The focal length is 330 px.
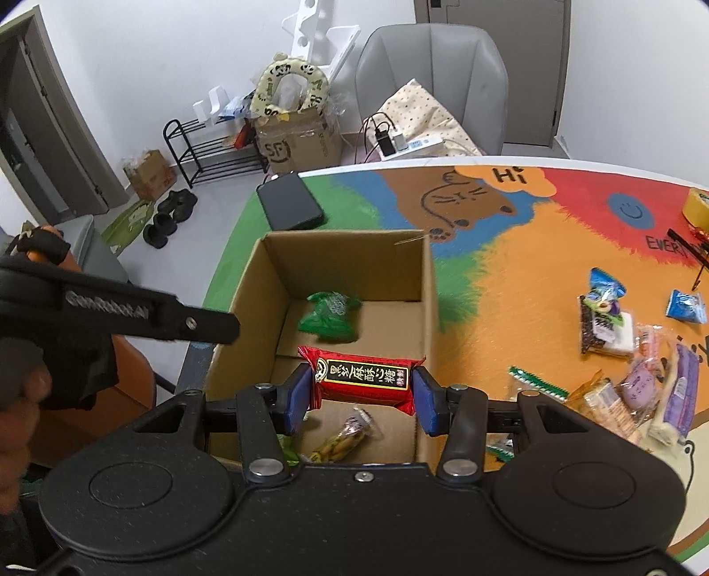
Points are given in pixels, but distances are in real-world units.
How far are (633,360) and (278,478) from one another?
0.36 meters

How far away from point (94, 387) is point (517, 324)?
602mm

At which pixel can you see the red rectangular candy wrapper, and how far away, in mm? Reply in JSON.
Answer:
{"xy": [361, 377], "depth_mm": 135}

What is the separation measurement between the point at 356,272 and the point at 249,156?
2036mm

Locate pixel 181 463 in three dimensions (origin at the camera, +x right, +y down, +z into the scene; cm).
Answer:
(-3.6, 3.4, 5.2)

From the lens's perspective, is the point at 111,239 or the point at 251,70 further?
the point at 111,239

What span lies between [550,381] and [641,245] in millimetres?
288

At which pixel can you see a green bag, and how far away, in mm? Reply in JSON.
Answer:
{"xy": [329, 316], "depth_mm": 315}

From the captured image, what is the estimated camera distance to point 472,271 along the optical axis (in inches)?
14.72

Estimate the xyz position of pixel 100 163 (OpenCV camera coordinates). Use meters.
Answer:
(-2.084, -1.028, 1.841)

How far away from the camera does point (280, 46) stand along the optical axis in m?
1.46

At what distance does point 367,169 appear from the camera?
1.746 feet

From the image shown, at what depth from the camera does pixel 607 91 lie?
1005mm

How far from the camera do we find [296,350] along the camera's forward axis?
331 mm

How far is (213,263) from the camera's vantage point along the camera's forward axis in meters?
1.53

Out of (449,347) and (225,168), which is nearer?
(449,347)

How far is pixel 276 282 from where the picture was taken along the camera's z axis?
0.33 m

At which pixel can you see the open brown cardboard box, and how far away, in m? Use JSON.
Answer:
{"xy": [426, 284], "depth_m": 0.245}

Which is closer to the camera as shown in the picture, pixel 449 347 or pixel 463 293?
pixel 449 347

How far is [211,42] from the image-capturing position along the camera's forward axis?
1393 mm
